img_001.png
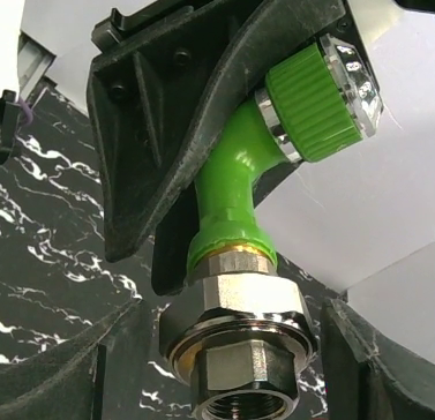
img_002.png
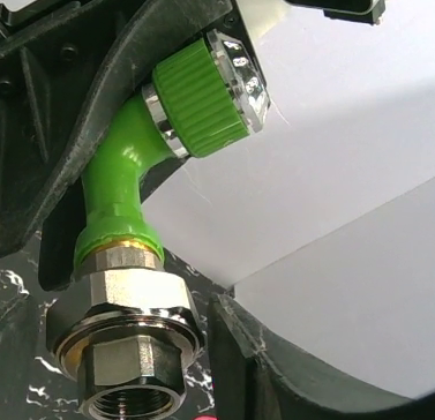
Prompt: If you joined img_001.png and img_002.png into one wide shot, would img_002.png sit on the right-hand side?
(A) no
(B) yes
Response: (B)

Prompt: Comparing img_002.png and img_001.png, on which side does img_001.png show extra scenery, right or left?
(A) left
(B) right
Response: (A)

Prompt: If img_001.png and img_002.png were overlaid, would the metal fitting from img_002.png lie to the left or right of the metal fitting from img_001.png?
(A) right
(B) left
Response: (B)

